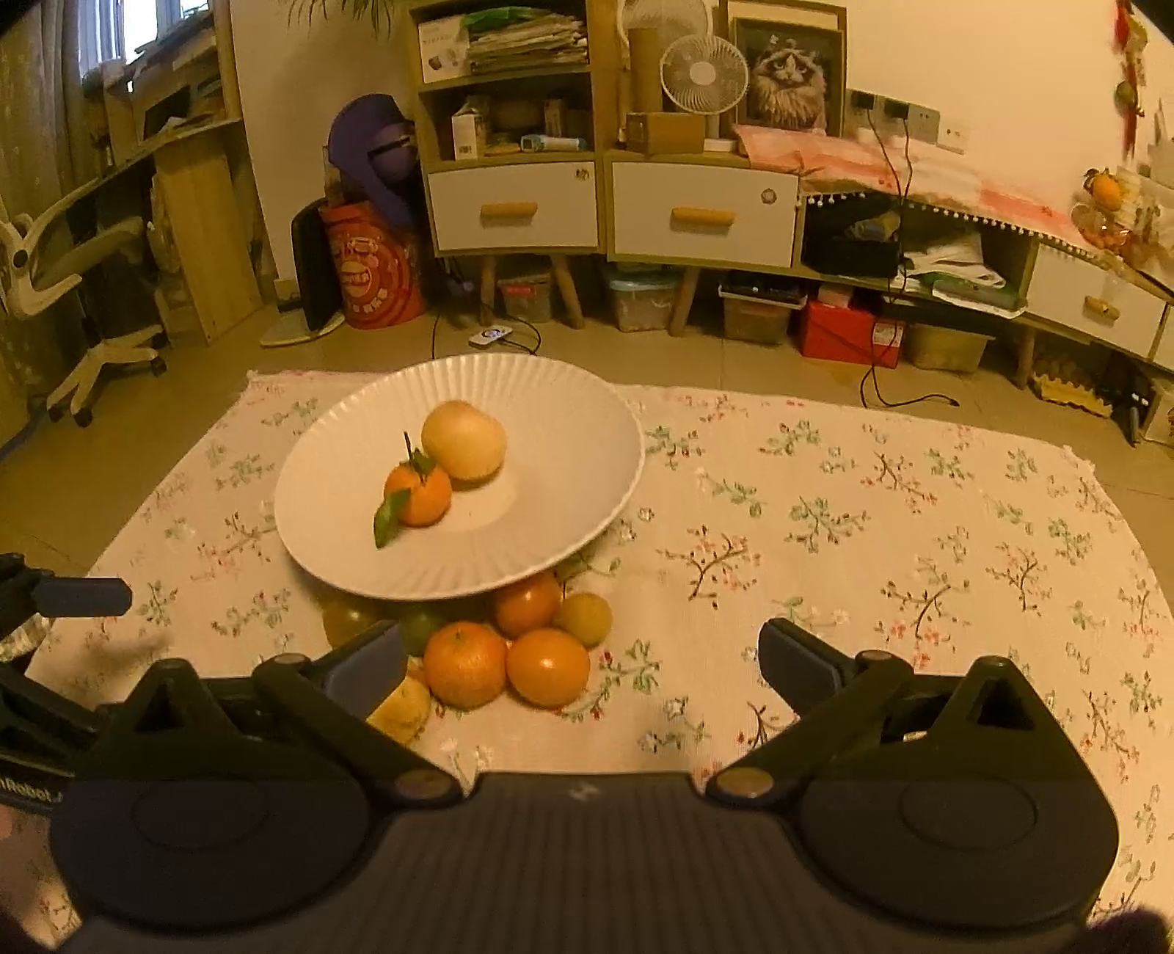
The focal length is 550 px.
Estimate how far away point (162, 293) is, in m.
1.343
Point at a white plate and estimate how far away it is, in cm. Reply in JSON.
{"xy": [572, 465], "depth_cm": 31.7}
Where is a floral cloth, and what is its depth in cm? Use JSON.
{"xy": [943, 544], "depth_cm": 27.5}
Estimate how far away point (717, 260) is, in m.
1.011
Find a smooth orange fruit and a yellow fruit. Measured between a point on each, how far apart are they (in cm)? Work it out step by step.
Smooth orange fruit: pixel (548, 664), depth ≈ 21.9 cm
Yellow fruit: pixel (585, 614), depth ≈ 24.0 cm
Gap across the image ≈ 2.3 cm
Depth gap = 24.0 - 21.9 = 2.1 cm
Total distance = √(gap across the image² + depth gap²) = √(2.3² + 2.1²) = 3.1 cm
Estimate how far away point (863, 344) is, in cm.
103.8
